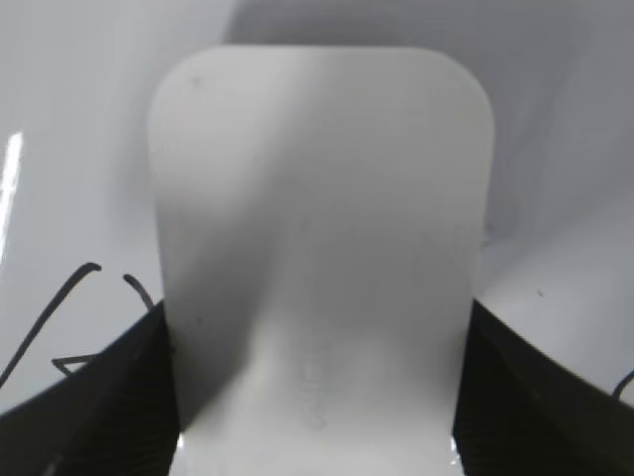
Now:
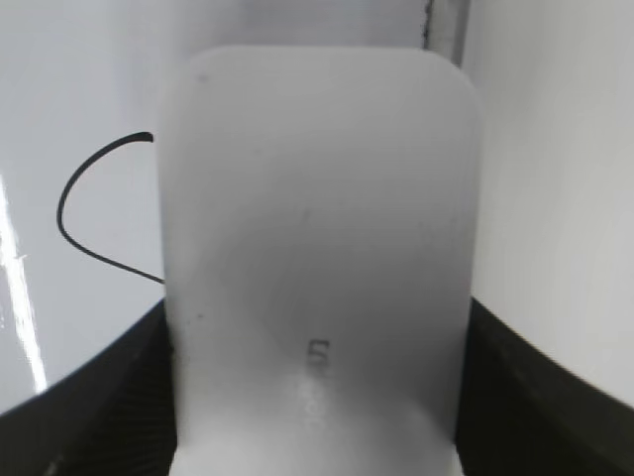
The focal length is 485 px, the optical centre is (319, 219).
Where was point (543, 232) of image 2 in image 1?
out of view
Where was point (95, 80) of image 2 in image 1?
out of view
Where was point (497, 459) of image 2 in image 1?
on the gripper
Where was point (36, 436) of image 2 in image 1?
on the gripper
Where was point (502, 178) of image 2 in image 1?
out of view
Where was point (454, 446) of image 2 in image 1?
moved
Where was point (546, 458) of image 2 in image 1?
on the gripper
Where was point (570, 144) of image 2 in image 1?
out of view
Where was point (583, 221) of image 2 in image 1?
out of view
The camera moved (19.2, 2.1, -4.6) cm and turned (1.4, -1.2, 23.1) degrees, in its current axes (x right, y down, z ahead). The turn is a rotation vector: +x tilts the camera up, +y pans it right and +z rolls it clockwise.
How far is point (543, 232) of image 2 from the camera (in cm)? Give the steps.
Match in image 1: out of view, so can't triangulate
Estimated depth ≈ 21.9 cm
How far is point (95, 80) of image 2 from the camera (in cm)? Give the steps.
Match in image 1: out of view, so can't triangulate
Estimated depth ≈ 19.0 cm
